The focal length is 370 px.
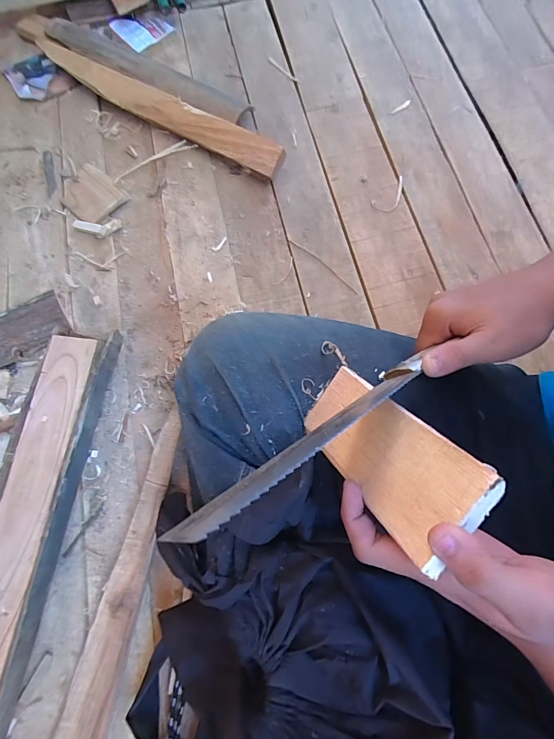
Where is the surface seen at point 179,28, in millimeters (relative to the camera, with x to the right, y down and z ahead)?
(-196, -689, 756)

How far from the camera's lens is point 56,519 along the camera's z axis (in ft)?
1.328

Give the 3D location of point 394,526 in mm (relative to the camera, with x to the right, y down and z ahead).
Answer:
(64, 85, 204)

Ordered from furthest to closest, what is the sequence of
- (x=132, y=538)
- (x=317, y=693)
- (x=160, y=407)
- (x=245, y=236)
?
(x=245, y=236)
(x=160, y=407)
(x=132, y=538)
(x=317, y=693)

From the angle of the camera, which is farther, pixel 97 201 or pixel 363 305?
pixel 97 201

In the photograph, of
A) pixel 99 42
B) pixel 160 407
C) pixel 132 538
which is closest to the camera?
pixel 132 538

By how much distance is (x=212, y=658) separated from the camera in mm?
329

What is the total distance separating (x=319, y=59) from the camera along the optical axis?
2.298ft

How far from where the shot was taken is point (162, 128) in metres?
0.667

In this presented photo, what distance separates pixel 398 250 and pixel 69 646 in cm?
66.4

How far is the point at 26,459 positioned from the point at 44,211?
425mm

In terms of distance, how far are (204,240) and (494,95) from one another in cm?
58.6

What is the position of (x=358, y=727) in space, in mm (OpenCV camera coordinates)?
(51, 223, 233)

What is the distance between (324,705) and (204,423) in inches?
8.02

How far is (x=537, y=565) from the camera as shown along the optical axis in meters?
0.182

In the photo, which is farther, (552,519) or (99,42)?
(99,42)

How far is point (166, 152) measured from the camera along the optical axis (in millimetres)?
641

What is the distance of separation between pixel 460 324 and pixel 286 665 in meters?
0.266

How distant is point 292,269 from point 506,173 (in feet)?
1.269

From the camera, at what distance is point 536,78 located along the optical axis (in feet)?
2.246

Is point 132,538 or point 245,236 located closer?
point 132,538

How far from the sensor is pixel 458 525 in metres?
0.180

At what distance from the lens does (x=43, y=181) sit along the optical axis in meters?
0.643
